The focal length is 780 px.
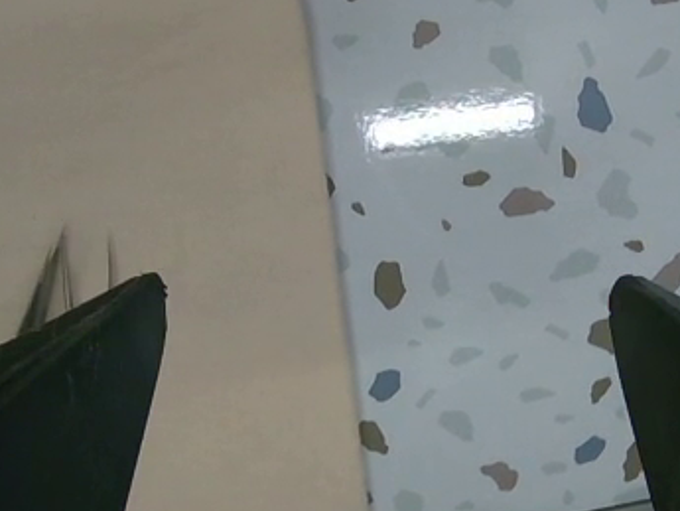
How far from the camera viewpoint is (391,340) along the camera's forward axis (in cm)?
31.4

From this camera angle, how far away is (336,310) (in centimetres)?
30.3

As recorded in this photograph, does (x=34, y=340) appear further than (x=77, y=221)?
No

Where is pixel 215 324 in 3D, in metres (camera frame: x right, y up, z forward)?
(-0.047, -0.026, 0.301)

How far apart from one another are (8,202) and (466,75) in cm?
16.6

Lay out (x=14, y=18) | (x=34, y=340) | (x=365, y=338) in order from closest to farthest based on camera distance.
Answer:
(x=34, y=340) → (x=14, y=18) → (x=365, y=338)

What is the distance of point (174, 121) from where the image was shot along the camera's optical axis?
26.9 centimetres

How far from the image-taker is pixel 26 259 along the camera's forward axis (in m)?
0.285

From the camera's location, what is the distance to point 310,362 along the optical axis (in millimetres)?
311

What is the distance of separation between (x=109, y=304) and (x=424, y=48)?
175 mm

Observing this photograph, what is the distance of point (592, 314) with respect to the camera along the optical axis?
31.6 cm

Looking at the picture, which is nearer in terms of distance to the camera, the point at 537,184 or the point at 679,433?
the point at 679,433

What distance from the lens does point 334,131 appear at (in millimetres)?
277

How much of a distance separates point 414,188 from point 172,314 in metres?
0.102

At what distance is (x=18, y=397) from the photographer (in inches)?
3.75

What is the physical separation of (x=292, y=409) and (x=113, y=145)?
0.125 meters

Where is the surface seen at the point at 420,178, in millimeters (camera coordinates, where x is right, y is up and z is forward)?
(30, 29, 287)
